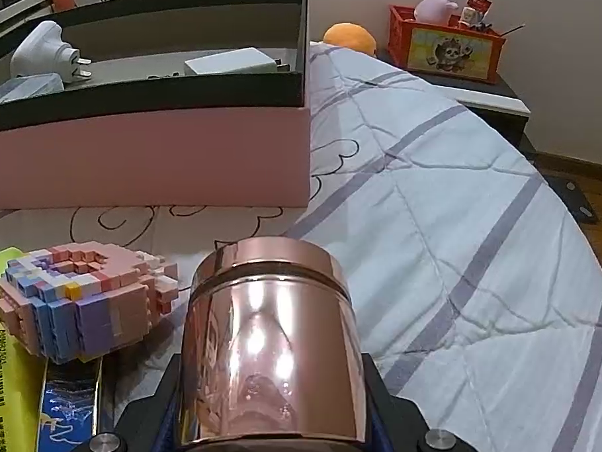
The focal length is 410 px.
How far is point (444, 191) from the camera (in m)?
0.171
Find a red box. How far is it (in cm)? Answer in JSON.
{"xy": [447, 50], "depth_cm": 96.1}
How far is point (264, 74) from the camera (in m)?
0.132
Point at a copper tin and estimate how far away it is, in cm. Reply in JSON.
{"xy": [270, 352], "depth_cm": 8.6}
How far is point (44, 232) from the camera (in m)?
0.170
